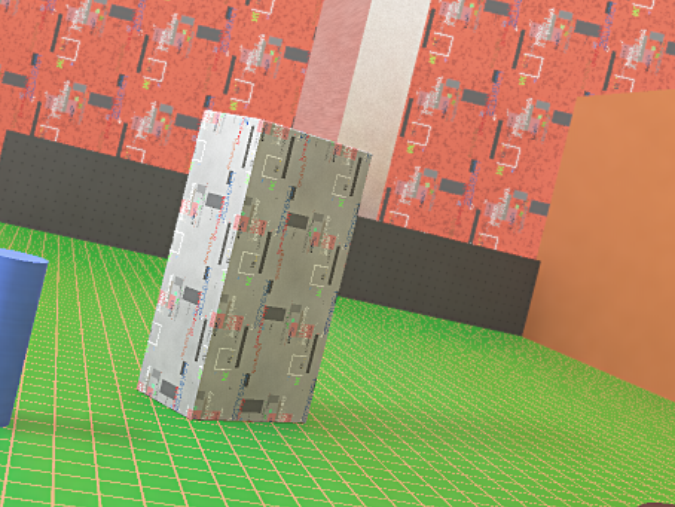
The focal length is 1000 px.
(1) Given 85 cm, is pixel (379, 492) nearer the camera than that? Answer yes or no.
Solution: yes
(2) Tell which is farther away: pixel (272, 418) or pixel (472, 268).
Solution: pixel (472, 268)
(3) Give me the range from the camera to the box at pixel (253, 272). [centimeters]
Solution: 62.3 cm
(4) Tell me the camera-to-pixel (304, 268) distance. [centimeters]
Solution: 65.1 cm
